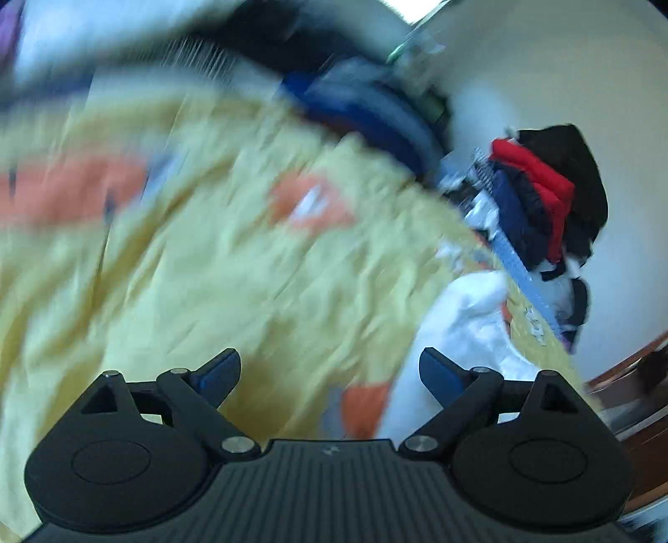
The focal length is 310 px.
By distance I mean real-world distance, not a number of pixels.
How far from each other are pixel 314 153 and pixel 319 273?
17.8 cm

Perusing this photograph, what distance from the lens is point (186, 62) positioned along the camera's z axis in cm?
36.7

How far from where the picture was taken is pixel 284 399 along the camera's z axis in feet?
0.553

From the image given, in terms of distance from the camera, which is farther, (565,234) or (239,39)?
(565,234)

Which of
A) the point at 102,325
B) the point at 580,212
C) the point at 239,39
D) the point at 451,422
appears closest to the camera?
the point at 451,422

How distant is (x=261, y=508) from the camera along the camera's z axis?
41mm

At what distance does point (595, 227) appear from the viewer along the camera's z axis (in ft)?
4.354

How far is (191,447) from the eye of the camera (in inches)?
2.16

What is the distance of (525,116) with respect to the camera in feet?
5.758

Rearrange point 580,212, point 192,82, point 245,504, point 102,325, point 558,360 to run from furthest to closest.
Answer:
point 580,212 → point 558,360 → point 192,82 → point 102,325 → point 245,504

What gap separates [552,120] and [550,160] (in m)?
0.775

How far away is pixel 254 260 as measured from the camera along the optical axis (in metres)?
0.213

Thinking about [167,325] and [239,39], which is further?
[239,39]

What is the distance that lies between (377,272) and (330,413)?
14.6cm

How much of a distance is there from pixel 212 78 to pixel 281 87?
4.85 inches

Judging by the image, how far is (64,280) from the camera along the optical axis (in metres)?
0.129

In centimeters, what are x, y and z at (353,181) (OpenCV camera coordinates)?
(2.3, -10.3, 32.5)

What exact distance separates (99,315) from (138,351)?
33 millimetres

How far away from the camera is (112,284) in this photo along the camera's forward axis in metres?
0.148

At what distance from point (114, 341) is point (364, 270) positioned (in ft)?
0.672

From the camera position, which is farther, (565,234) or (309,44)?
(565,234)

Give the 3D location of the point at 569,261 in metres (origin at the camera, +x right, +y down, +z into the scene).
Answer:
(1.344, -0.091, 1.402)

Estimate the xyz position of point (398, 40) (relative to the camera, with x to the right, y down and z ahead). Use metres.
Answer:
(0.440, -1.580, 1.612)
